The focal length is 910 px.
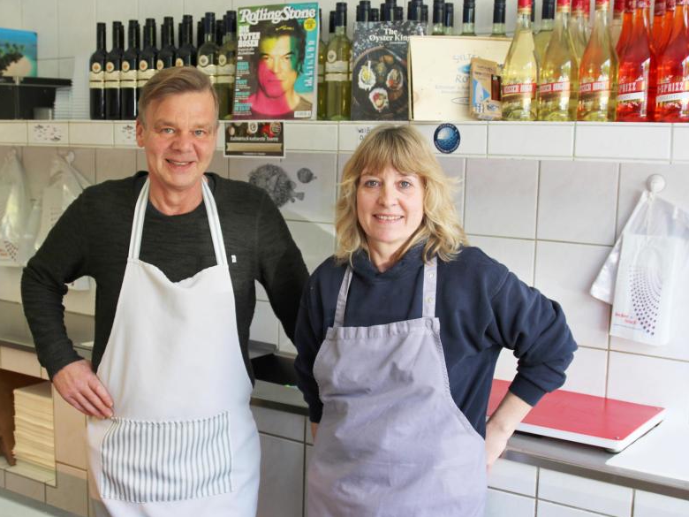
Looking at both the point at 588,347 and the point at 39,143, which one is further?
the point at 39,143

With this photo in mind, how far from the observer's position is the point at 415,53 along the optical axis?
79.9 inches

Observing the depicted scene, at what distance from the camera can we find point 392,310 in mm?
1624

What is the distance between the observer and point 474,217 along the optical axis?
2378mm

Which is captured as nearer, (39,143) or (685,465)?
(685,465)

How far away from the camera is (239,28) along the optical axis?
237 centimetres

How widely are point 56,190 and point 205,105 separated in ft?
4.93

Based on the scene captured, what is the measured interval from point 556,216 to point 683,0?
618 millimetres

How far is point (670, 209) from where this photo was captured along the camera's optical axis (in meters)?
2.10

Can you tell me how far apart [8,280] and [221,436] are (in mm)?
1856

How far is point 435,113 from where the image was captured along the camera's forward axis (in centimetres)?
201

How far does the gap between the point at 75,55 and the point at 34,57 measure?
203 millimetres

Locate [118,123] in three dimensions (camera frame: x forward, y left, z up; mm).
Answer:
(2497, 625, 374)

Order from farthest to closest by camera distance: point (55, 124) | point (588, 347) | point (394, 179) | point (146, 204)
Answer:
1. point (55, 124)
2. point (588, 347)
3. point (146, 204)
4. point (394, 179)

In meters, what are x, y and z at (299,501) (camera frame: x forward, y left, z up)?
(2.23, 0.11, -0.60)

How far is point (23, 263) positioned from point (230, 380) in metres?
1.67

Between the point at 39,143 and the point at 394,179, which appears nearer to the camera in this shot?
the point at 394,179

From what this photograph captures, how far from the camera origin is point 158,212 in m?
1.88

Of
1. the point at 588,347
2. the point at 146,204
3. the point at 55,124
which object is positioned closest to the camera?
the point at 146,204

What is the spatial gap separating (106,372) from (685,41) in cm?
138

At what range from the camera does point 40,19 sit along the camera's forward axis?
322cm

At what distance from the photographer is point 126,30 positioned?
2984 millimetres

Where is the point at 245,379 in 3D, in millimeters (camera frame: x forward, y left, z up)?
(1967, 217, -264)
